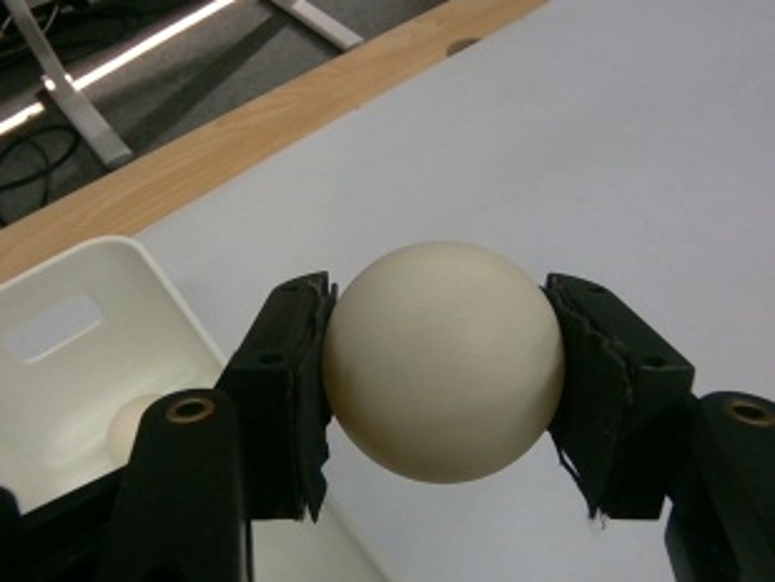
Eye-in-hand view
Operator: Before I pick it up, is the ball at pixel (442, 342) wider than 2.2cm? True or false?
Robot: true
